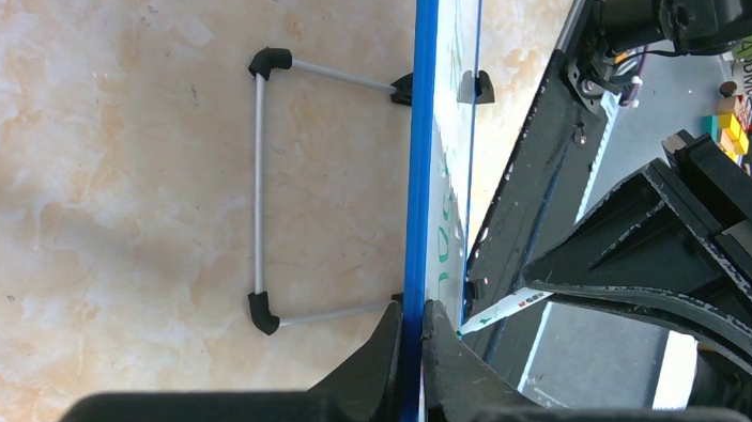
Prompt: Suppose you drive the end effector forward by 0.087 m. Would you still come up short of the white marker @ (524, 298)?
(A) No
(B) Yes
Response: (A)

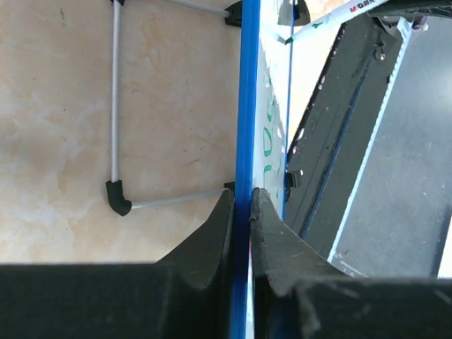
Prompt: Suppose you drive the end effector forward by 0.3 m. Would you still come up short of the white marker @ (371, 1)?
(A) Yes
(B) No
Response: (B)

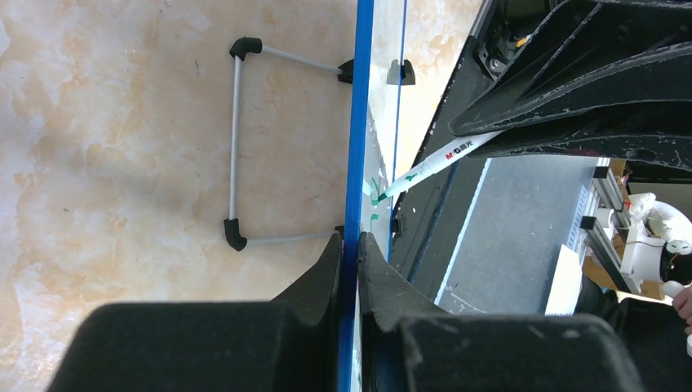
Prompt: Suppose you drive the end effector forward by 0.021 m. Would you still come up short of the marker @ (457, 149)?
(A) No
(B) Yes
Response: (B)

